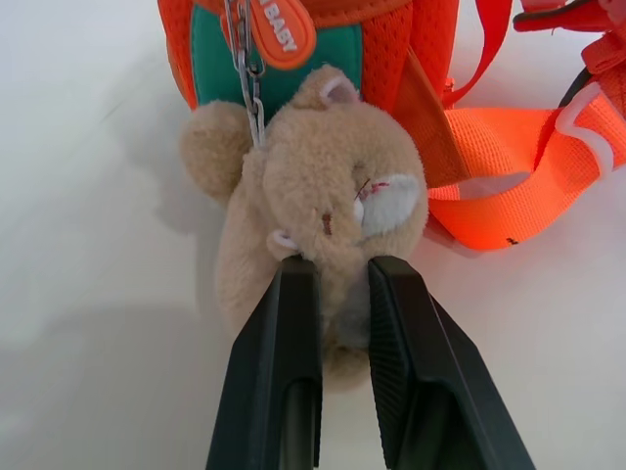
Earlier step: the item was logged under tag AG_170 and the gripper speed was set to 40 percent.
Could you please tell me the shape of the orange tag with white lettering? It is a flat oval shape.
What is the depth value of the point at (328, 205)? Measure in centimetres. 8.7 cm
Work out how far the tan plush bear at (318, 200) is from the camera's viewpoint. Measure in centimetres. 8.7 cm
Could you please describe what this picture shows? A dark two-fingered gripper is reaching toward a tan plush toy attached by a metal chain to an orange and green bag on a white surface.
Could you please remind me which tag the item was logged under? AG_170
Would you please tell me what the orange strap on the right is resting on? The white surface.
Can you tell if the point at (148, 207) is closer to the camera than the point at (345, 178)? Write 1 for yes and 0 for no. 0
